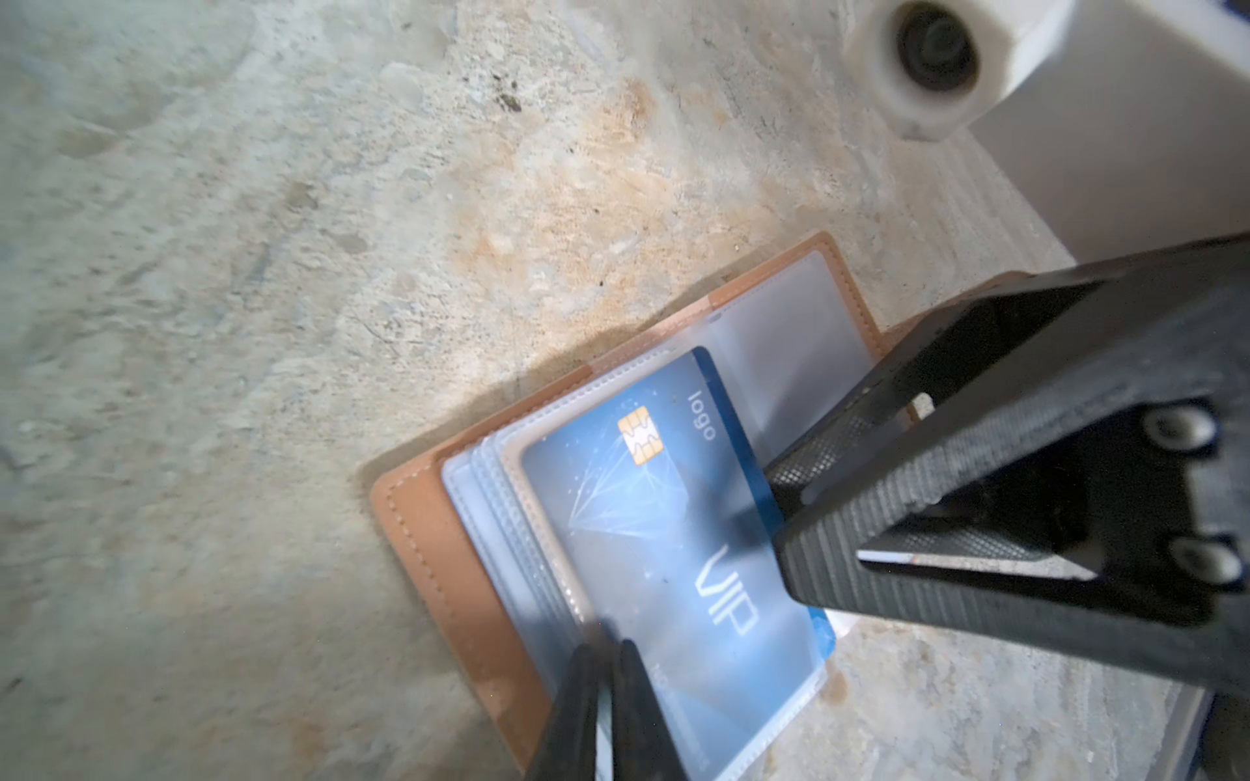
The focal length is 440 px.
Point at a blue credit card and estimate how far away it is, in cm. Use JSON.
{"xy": [648, 483], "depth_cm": 10.1}
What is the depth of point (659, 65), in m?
0.15
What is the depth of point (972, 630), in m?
0.08
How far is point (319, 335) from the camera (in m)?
0.09
